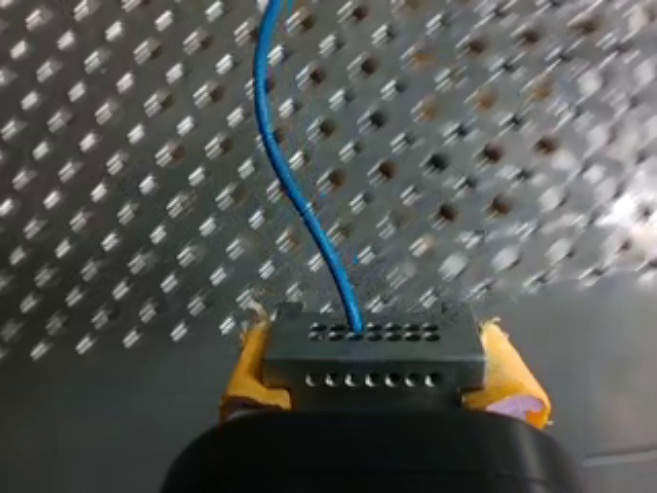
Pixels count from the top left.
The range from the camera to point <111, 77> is 245 mm.
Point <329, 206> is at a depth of 235 mm.
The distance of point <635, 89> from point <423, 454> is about 189 mm.
